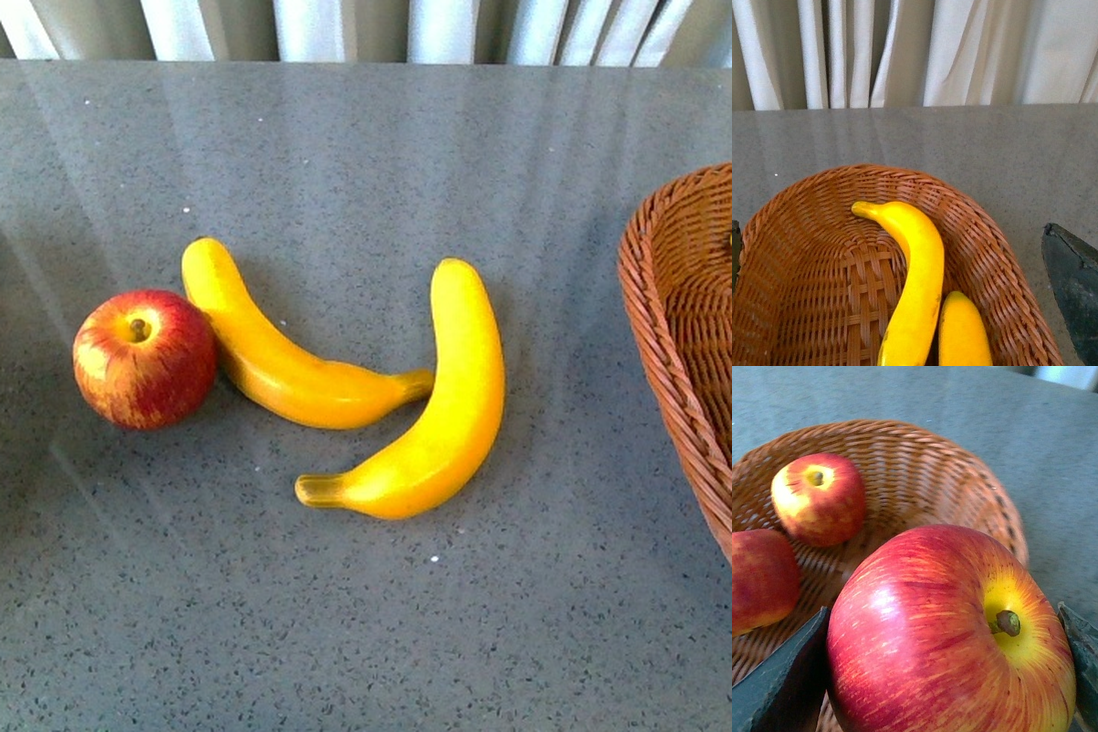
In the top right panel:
the curved banana at pixel (912, 274) side relative to gripper (left/right) = Right
TCP approach offset of the curved banana at pixel (912, 274) = 13.3 cm
Image-frame vertical shift to point the fingers at the curved banana at pixel (912, 274) = Down
